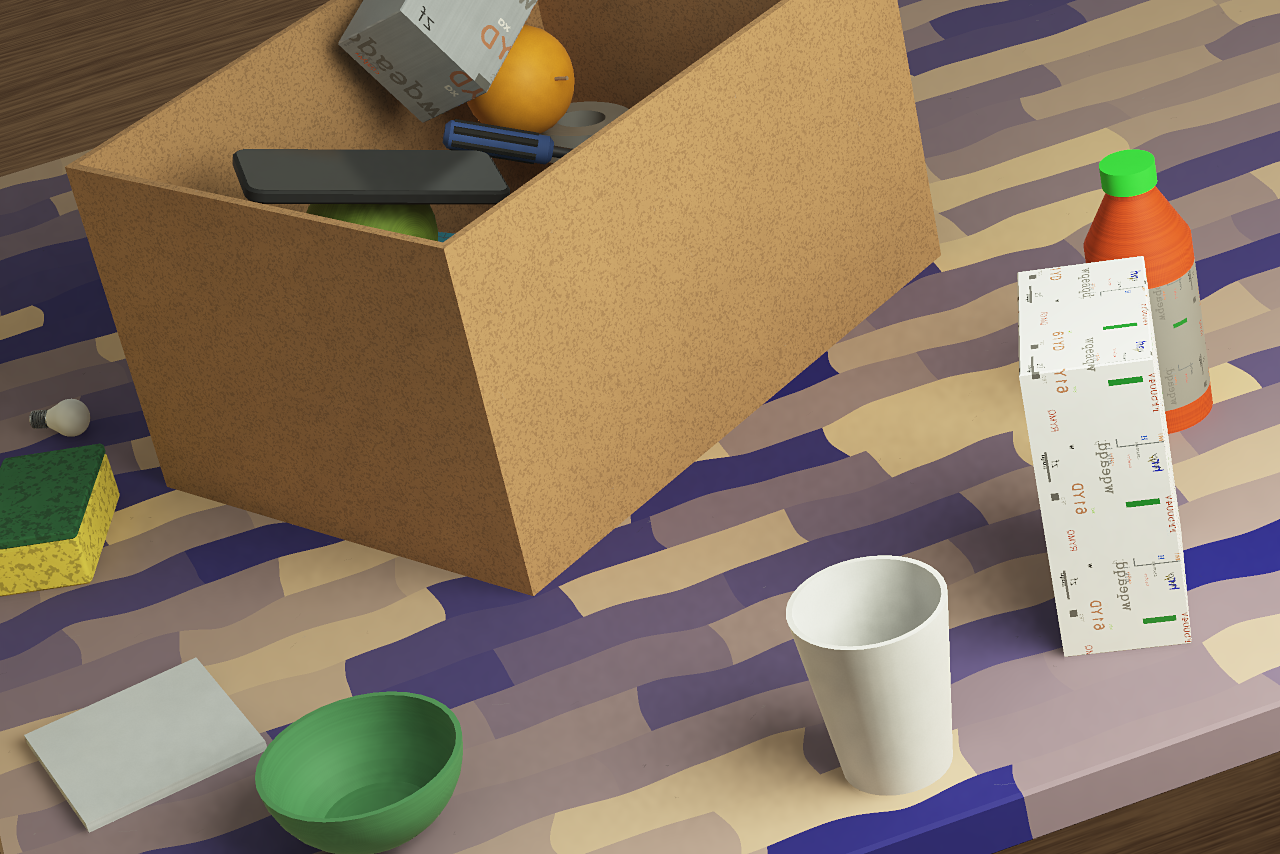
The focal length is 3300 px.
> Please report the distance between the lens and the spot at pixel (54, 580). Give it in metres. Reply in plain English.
Judging by eye, the spot at pixel (54, 580) is 1.92 m from the camera.
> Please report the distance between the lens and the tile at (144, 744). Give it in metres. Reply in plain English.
The tile at (144, 744) lies at roughly 1.76 m from the camera.
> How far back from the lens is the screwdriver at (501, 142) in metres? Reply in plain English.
Measured from the camera, the screwdriver at (501, 142) is 2.01 m away.
